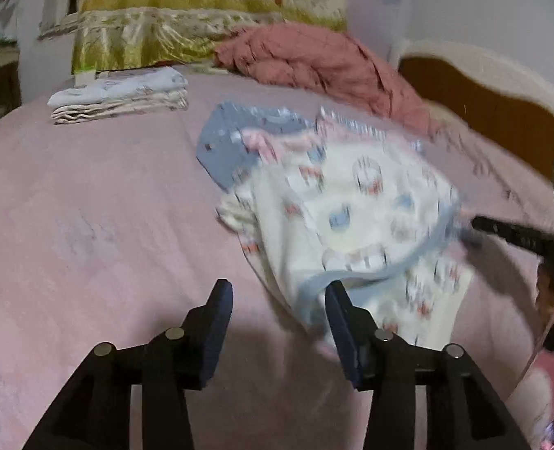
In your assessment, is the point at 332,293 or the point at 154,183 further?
the point at 154,183

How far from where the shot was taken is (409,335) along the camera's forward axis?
13.3 cm

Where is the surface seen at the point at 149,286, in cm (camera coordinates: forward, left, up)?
(16.4, 9.3, -4.5)

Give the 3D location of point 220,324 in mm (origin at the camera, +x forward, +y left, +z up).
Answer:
(90, 21, -38)

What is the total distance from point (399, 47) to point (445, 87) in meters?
0.493

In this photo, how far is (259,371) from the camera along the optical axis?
5.22 inches

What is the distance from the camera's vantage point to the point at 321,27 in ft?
2.987

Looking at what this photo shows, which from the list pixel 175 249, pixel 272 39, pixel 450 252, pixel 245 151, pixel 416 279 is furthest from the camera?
pixel 272 39

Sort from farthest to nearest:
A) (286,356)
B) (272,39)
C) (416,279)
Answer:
(272,39) → (416,279) → (286,356)

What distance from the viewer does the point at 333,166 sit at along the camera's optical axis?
9.23 inches

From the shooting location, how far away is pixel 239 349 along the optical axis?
14.1cm

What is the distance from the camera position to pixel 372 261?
6.82 inches

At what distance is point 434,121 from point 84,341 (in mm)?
1074

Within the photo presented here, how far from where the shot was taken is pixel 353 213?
0.204 m

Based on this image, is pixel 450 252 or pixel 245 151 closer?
pixel 450 252

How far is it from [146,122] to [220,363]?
0.442 meters

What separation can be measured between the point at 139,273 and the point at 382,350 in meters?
0.172

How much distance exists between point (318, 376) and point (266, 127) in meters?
0.436

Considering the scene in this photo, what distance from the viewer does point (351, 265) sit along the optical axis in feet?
0.554

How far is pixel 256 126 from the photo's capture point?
0.452 m

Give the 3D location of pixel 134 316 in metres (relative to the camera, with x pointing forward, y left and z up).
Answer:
(0.142, 0.096, -0.062)

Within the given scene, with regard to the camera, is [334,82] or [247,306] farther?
[334,82]

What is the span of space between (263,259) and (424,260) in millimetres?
137
